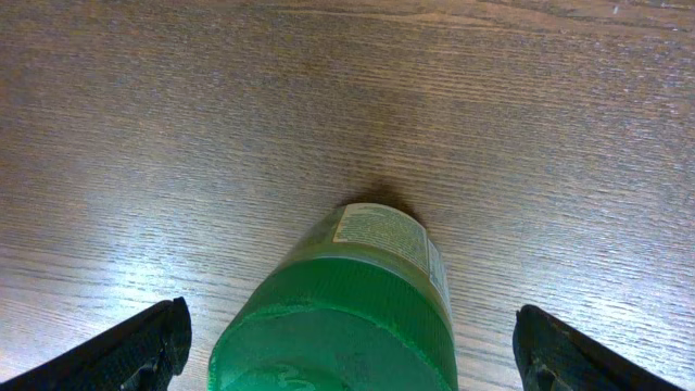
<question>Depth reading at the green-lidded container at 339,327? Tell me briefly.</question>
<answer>From where the picture was taken, the green-lidded container at 339,327 is about 8.0 centimeters away.</answer>
